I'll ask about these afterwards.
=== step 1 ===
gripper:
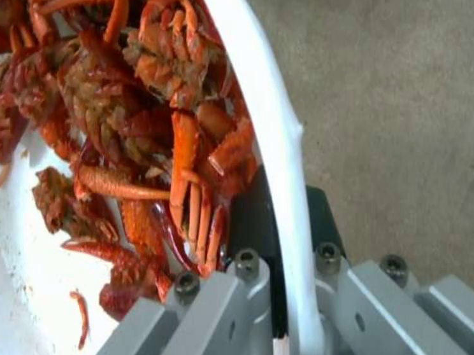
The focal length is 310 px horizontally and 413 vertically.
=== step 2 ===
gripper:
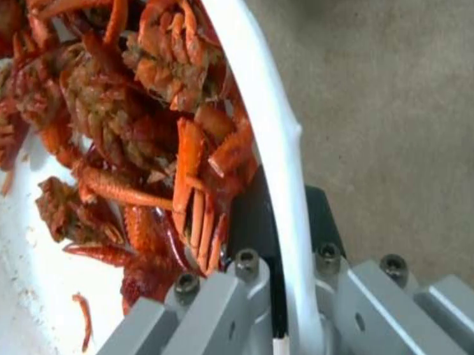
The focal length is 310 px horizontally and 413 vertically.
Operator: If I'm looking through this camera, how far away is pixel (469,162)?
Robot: about 64.7 cm
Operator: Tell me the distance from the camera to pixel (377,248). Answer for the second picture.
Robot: about 75.2 cm
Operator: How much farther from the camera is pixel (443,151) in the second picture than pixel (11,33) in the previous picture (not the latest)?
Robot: 50.5 cm
